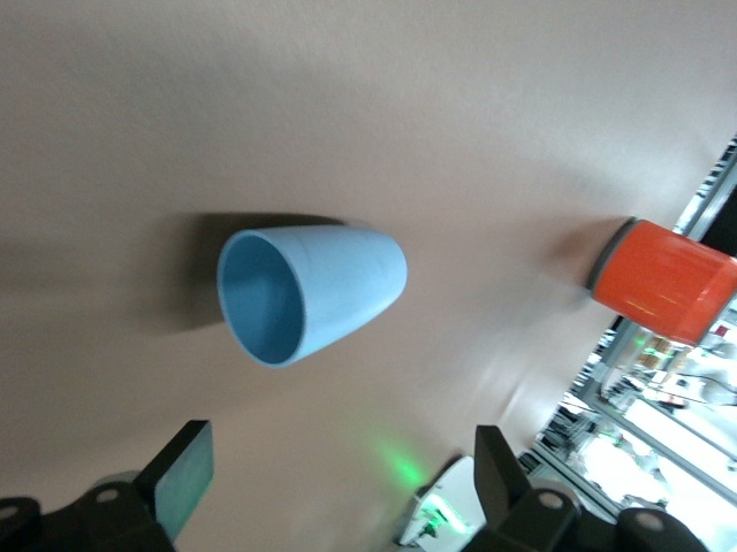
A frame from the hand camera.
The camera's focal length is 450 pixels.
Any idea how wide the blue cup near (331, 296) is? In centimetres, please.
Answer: About 7.0 centimetres.
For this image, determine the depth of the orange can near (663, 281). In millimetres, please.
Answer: About 750 millimetres.
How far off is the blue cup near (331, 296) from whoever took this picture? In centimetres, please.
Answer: About 24.0 centimetres.
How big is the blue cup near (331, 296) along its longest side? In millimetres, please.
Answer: About 116 millimetres.
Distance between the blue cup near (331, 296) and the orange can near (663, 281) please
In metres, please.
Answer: About 0.726 metres.
